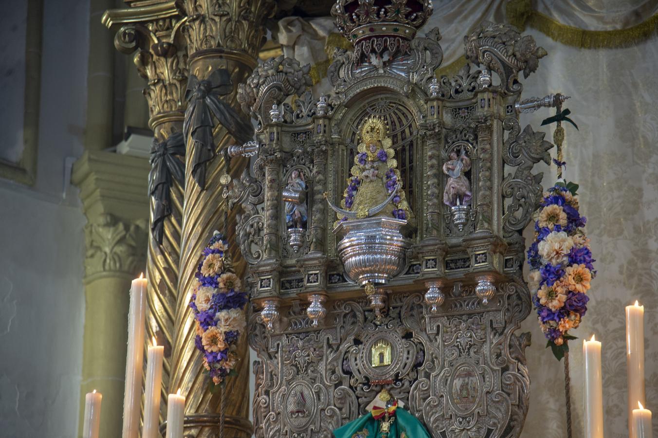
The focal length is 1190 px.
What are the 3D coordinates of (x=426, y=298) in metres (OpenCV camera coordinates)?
(0.46, 0.37, 5.54)

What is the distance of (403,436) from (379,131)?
150cm

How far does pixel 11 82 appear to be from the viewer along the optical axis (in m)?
8.65

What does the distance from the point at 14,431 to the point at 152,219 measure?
1858mm

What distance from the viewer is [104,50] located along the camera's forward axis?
354 inches

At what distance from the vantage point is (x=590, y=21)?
6719 mm

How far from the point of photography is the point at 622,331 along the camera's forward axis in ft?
20.6

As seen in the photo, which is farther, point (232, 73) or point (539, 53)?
point (232, 73)

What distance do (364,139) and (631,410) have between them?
2.03 metres

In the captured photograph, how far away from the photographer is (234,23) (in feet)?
23.1

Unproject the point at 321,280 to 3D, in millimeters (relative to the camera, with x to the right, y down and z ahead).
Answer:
(-37, 298, 5789)

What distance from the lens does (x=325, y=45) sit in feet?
24.7

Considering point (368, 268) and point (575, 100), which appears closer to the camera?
point (368, 268)

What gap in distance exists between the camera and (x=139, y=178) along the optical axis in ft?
28.5

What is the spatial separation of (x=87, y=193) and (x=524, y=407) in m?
4.41

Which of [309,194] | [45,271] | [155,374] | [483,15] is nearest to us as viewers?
[155,374]

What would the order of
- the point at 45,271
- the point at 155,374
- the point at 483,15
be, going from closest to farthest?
the point at 155,374 → the point at 483,15 → the point at 45,271

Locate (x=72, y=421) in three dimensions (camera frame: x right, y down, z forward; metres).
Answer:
(-1.79, 1.41, 8.27)

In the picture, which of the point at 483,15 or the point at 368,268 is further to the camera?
the point at 483,15

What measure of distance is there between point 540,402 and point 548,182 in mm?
1236

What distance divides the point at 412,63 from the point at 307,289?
4.05 feet

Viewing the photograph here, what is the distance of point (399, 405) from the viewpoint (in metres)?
5.59

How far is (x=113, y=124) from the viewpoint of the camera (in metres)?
8.99
